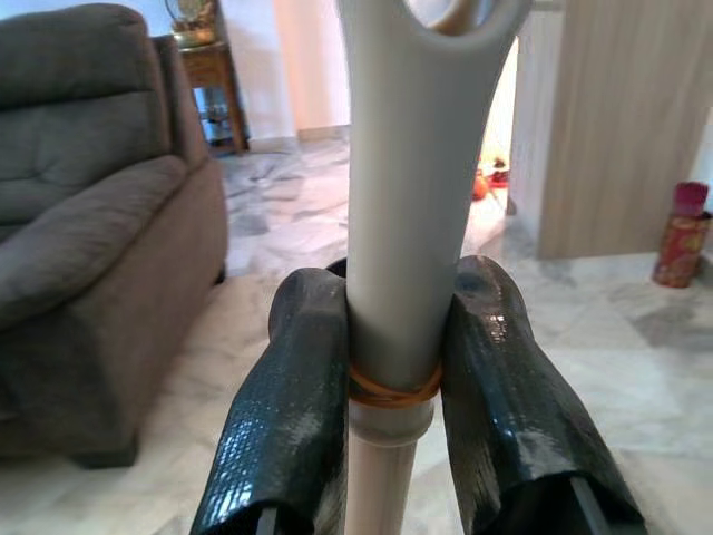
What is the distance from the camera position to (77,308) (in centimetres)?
83.9

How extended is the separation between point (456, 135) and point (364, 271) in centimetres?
2.7

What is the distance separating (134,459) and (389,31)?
123.2 centimetres

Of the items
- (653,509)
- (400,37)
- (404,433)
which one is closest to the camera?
(400,37)

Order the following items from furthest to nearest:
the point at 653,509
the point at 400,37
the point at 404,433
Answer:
the point at 653,509
the point at 404,433
the point at 400,37

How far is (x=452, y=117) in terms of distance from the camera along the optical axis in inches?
2.48

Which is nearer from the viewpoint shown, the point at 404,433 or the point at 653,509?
the point at 404,433

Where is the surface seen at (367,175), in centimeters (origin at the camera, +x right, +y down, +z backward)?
(0.1, -1.4, -6.9)

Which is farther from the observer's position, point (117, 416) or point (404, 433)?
point (117, 416)

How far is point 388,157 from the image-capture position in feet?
0.217

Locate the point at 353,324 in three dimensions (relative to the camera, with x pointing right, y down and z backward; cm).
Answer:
(-0.1, 1.1, -8.7)

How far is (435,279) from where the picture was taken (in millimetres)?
77

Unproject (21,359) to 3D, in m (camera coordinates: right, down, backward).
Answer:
(-0.640, 0.179, -0.870)

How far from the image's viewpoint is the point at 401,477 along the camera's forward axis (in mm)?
117

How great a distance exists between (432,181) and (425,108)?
1.1cm

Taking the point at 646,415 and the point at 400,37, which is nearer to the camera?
the point at 400,37

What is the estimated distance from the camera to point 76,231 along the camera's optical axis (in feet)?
2.909

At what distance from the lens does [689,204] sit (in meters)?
1.271

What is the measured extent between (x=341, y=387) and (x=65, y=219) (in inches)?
41.42

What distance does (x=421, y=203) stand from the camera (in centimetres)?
6.9

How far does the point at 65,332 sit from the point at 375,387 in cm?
94.0

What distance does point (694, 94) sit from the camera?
50.83 inches
